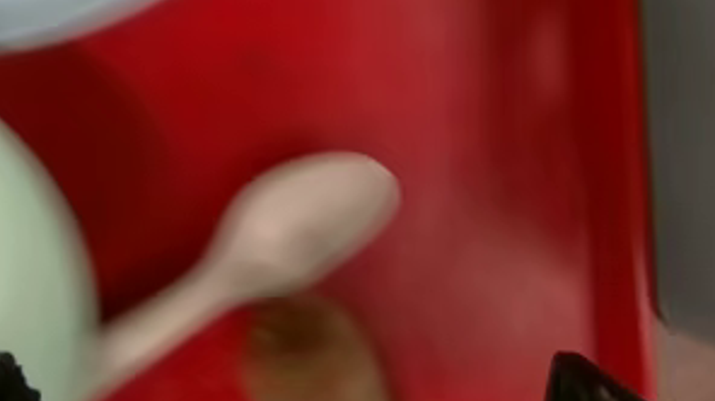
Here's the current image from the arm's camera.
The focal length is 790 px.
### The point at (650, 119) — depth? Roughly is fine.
11 in from the camera.

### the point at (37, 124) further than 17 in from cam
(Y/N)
N

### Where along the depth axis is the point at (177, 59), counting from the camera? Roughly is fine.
The point at (177, 59) sits about 8 in away.

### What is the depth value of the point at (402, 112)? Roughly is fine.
About 9 in.

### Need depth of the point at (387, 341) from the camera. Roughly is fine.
Its depth is about 10 in.

